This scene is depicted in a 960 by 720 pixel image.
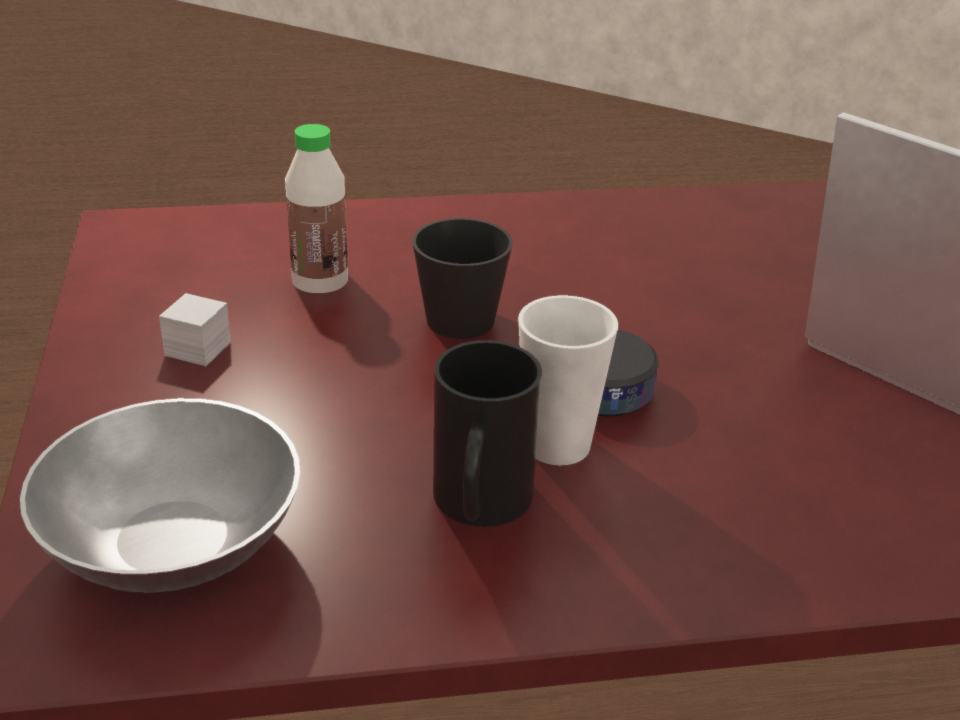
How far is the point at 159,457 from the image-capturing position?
0.834m

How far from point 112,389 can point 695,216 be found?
0.619 m

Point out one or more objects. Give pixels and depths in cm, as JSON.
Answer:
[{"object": "cup", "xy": [568, 371], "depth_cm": 81.6}, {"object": "bottle", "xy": [316, 214], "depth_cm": 102.7}]

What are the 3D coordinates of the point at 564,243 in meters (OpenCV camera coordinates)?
(0.084, -0.116, 1.166)

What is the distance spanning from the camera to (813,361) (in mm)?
1002

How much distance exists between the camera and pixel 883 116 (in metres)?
3.272

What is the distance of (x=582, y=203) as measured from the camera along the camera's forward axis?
124.2 centimetres

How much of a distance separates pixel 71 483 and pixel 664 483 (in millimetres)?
418

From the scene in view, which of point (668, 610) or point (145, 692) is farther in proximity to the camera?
point (668, 610)

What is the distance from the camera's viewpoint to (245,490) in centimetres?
81.9

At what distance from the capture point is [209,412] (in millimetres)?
835

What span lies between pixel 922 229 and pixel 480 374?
1.161ft

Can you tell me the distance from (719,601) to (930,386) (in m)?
0.310

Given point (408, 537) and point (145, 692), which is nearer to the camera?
point (145, 692)

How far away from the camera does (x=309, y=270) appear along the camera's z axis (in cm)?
105.8

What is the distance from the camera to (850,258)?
94.1 cm

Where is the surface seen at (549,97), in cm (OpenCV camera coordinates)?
(21.4, -81.0, 360.9)

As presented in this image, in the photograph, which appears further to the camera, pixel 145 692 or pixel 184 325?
pixel 184 325
